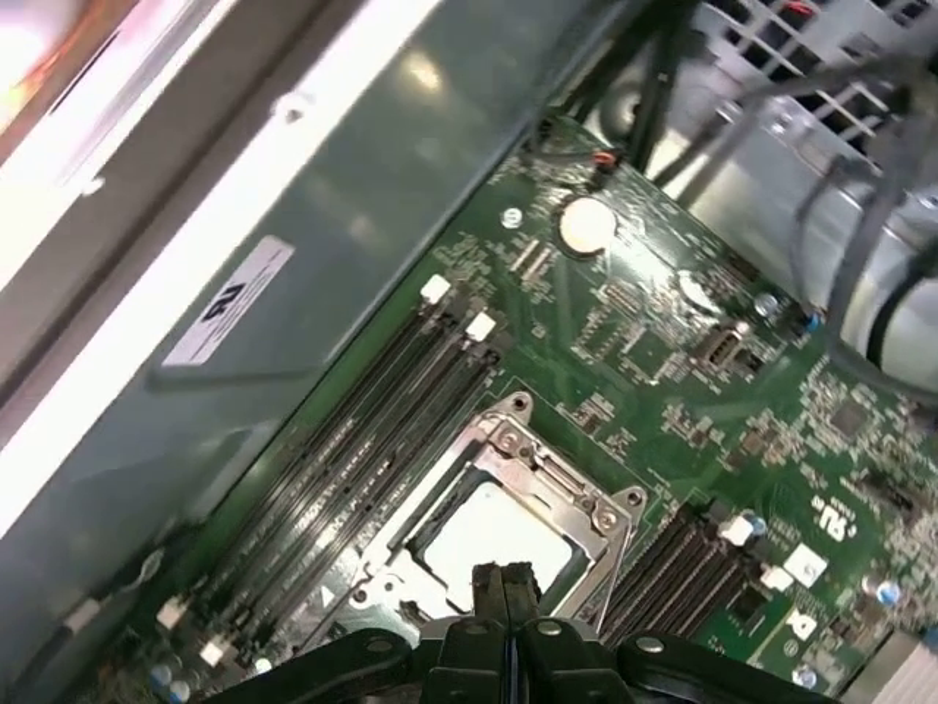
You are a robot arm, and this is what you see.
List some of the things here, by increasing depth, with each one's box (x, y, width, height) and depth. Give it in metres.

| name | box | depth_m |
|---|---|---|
| black cable | [1, 625, 74, 79] | 0.170 |
| black RAM slot | [601, 505, 157, 142] | 0.213 |
| black RAM slot | [256, 353, 241, 292] | 0.216 |
| black RAM slot | [234, 339, 228, 283] | 0.217 |
| black RAM slot | [205, 315, 251, 297] | 0.217 |
| black cable | [522, 116, 101, 51] | 0.218 |
| green motherboard | [160, 158, 778, 537] | 0.218 |
| black cable | [866, 241, 72, 127] | 0.224 |
| black cable | [626, 0, 75, 173] | 0.224 |
| black cable | [655, 56, 267, 151] | 0.227 |
| black cable | [787, 155, 87, 159] | 0.230 |

